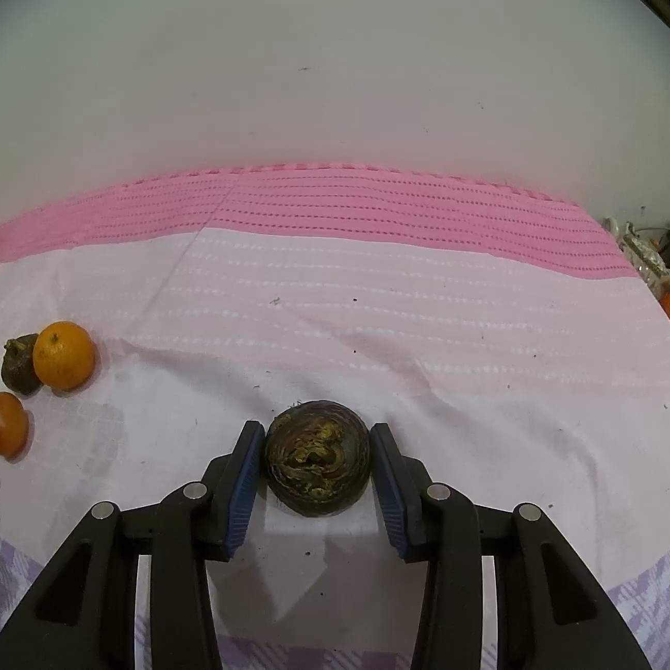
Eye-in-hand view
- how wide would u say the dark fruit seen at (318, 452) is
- About 36 mm
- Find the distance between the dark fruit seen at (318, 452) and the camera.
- About 98 mm
